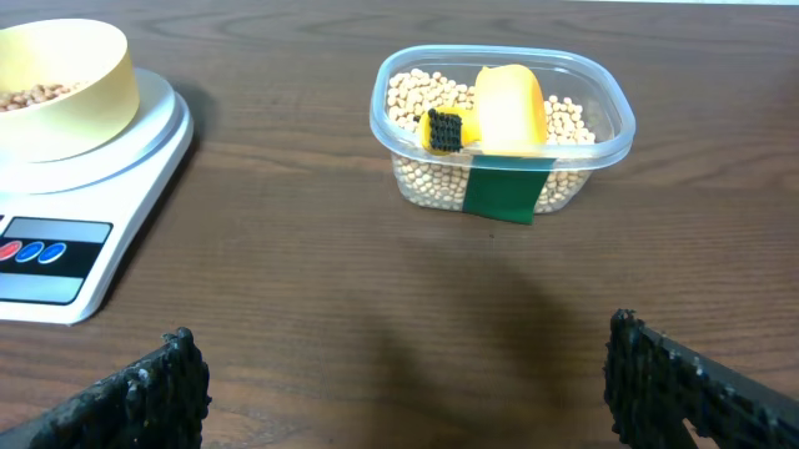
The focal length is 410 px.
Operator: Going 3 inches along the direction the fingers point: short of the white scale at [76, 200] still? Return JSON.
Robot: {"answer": true}
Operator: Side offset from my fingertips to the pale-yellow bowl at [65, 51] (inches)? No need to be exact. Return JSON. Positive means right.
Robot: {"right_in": -10}
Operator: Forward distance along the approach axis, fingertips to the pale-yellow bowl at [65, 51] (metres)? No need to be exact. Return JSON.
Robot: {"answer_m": 0.25}
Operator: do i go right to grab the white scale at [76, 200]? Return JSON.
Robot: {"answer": false}
